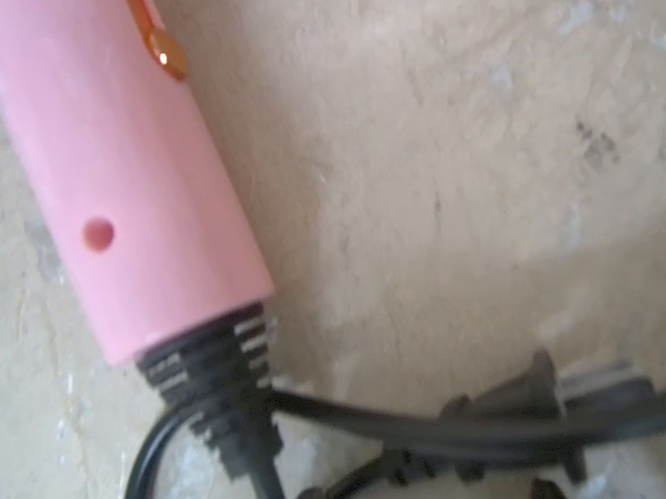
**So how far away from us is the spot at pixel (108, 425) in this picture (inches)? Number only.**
5

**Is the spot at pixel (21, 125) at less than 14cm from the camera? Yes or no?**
Yes.

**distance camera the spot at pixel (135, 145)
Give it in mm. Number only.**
96

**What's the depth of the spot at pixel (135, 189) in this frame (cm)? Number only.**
9

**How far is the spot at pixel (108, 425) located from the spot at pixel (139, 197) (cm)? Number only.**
7

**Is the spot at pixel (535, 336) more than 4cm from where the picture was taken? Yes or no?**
Yes.

